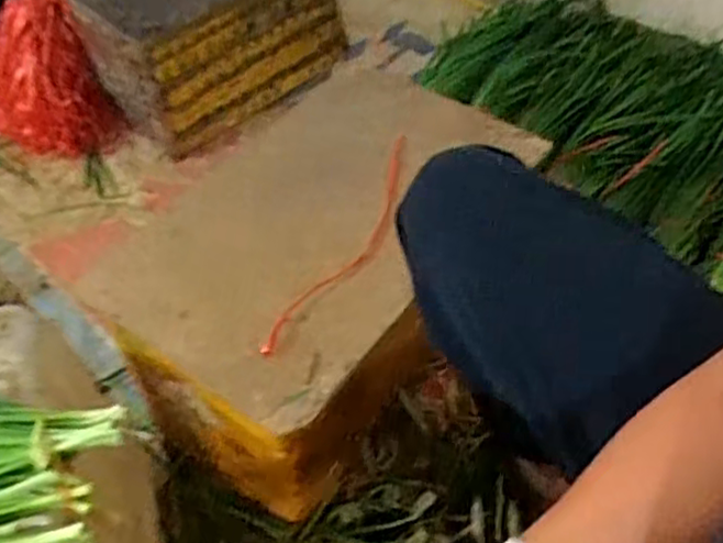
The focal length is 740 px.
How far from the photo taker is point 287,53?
1.310 m

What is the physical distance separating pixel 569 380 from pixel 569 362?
0.016 m

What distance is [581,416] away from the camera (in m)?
0.578

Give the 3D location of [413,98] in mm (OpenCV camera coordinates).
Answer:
(61, -203, 868)

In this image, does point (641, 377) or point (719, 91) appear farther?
point (719, 91)

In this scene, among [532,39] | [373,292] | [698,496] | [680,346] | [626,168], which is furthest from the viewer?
[532,39]

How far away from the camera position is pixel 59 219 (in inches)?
47.07

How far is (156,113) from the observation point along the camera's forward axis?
1225mm

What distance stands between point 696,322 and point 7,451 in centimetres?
51.6

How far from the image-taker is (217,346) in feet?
2.278

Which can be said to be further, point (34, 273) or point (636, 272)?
point (34, 273)

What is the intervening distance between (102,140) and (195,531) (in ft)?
2.435

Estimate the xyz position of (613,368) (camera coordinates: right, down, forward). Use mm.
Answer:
(188, 72, 558)

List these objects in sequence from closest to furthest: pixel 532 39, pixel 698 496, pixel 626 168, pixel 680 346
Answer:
pixel 698 496, pixel 680 346, pixel 626 168, pixel 532 39

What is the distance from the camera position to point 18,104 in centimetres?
123.2

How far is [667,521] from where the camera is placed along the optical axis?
37.4 cm

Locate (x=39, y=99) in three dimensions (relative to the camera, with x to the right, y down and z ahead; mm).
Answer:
(-544, -290, 1231)

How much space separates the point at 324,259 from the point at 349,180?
0.109m

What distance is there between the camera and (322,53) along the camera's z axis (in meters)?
1.377

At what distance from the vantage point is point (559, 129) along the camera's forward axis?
43.38 inches

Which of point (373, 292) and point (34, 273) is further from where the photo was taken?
point (34, 273)

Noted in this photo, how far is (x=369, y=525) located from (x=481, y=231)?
428mm

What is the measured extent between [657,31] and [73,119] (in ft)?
3.262
